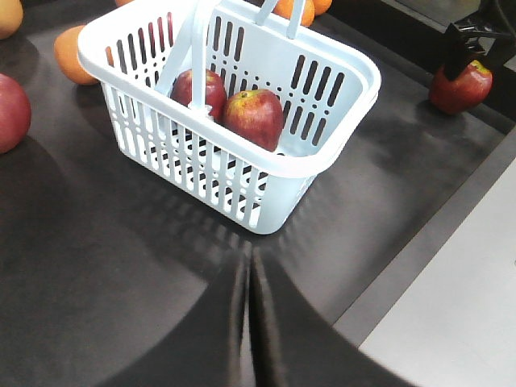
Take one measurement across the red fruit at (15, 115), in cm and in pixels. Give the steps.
True span ≈ 7.3 cm
Edge pixels: (15, 81), (15, 146)
Apparent span = 146 - 81 = 65 px
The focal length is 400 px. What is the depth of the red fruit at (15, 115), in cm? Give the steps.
Depth = focal length × true span / apparent span = 400 × 7.3 / 65 = 44.9 cm
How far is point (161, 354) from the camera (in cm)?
6.4
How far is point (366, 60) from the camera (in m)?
0.412
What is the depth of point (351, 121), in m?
0.359
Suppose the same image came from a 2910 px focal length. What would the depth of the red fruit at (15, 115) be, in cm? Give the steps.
Depth = focal length × true span / apparent span = 2910 × 7.3 / 65 = 326.8 cm
